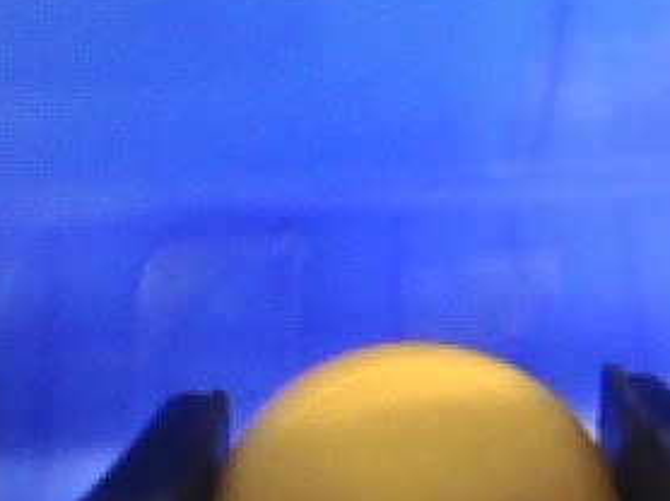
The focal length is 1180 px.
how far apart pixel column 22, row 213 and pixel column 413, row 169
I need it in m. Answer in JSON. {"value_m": 0.078}
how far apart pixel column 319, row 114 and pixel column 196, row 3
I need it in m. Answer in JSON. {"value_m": 0.040}
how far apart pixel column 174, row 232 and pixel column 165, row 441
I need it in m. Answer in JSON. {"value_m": 0.135}
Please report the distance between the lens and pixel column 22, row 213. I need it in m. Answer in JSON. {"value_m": 0.239}
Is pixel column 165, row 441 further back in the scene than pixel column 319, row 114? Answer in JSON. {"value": false}
